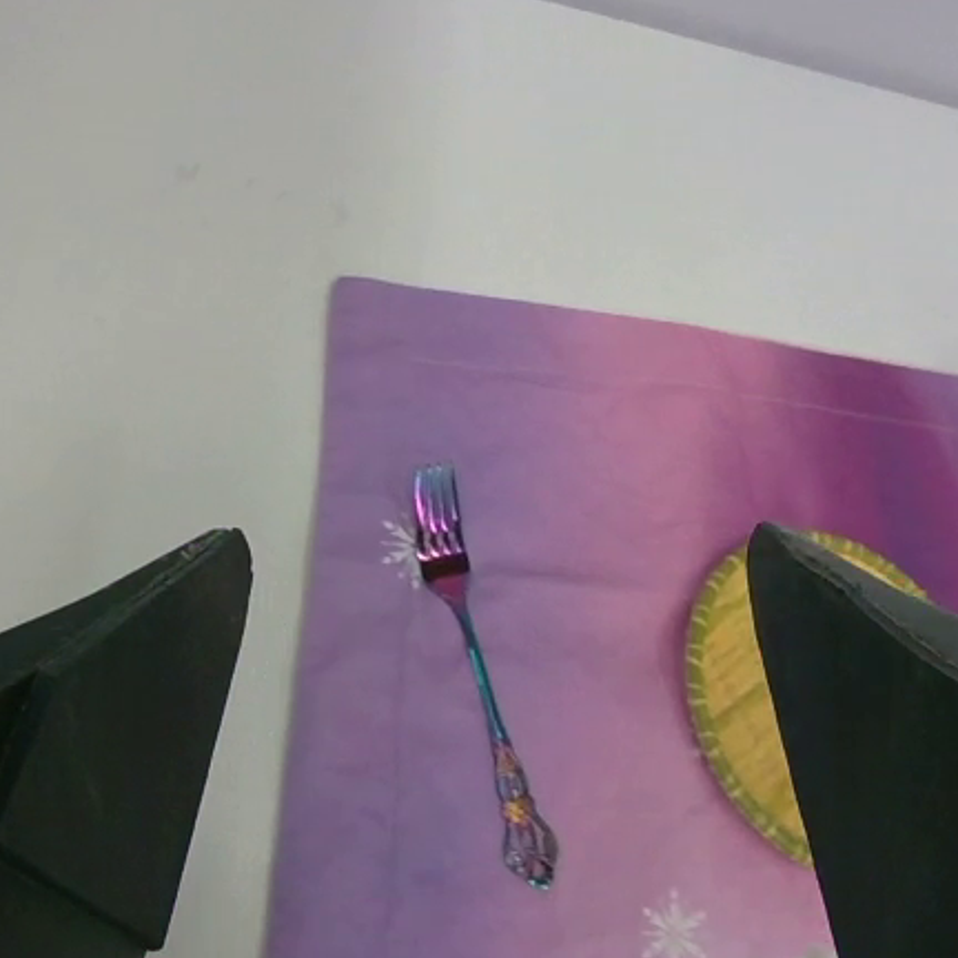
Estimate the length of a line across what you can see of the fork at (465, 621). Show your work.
Actual size ≈ 20.8 cm
Endpoints: (423, 469), (539, 888)
Size in the image = √((539 − 423)² + (888 − 469)²) = 435 px
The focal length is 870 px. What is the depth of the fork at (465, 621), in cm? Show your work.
Distance from the camera = focal length × actual size ÷ size in the image = 870 × 20.8 ÷ 435 = 41.6 cm
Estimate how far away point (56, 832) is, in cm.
8.6
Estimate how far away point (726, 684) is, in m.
0.44
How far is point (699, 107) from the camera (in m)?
0.67
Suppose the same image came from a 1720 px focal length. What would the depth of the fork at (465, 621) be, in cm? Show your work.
Distance from the camera = focal length × actual size ÷ size in the image = 1720 × 20.8 ÷ 435 = 82.2 cm
